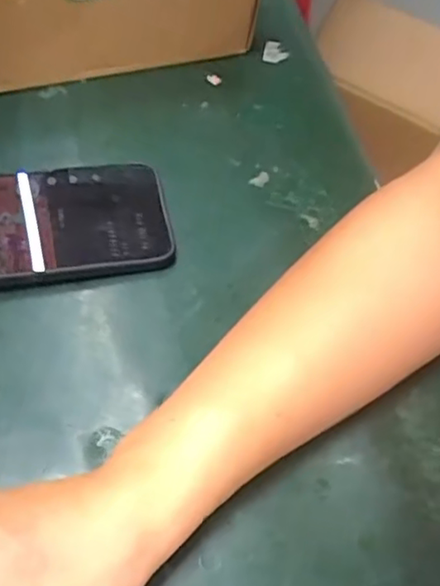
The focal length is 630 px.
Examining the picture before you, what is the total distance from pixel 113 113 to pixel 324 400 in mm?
248

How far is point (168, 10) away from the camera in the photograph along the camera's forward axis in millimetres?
438

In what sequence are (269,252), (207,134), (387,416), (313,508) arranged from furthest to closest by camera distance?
(207,134)
(269,252)
(387,416)
(313,508)

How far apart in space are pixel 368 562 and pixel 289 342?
0.386ft

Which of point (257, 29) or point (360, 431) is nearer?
point (360, 431)

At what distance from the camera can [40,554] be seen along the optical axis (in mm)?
233

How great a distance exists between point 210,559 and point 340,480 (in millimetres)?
80

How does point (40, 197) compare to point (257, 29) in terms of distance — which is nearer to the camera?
point (40, 197)

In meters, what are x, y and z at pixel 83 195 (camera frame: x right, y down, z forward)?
(-0.086, -0.061, 0.393)

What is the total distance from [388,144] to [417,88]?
0.106 meters

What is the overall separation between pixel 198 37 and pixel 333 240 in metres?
0.214

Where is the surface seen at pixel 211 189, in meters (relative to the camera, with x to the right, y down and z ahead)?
(-0.006, -0.068, 0.422)

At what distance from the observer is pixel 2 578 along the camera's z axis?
8.79 inches

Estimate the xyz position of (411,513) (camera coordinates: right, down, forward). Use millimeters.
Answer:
(98, 114, 331)

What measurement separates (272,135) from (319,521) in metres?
0.256

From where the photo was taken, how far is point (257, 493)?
32.6 centimetres

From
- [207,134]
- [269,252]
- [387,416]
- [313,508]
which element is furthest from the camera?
[207,134]

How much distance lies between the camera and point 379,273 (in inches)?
12.49

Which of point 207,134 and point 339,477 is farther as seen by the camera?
point 207,134

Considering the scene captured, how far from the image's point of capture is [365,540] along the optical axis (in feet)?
1.049

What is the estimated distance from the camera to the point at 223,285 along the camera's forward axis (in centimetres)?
38.7

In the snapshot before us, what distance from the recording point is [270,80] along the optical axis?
47.4 cm

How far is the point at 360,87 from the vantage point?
1.106m
